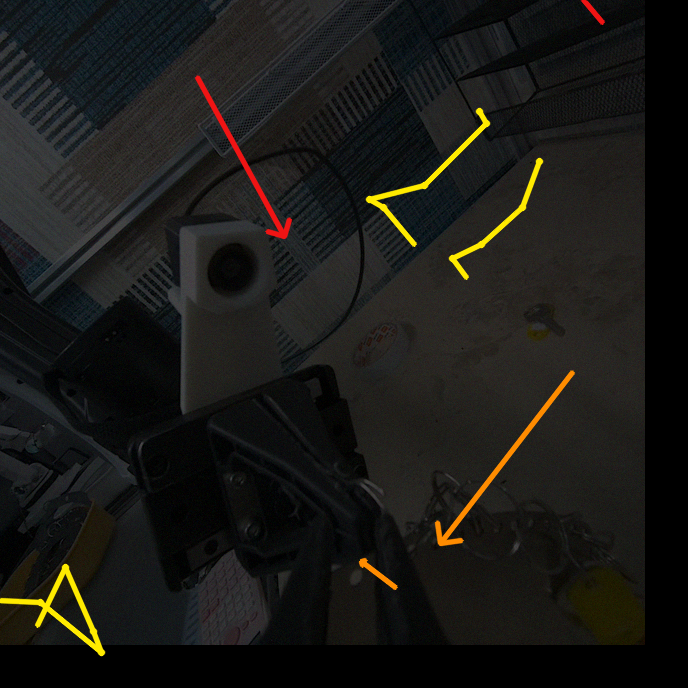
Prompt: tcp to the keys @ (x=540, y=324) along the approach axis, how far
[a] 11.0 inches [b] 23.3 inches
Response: [a] 11.0 inches

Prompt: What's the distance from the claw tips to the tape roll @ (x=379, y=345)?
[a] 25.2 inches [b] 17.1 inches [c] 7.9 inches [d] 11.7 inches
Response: [b] 17.1 inches

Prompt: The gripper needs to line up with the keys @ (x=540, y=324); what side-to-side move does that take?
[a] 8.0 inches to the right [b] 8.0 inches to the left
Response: [a] 8.0 inches to the right

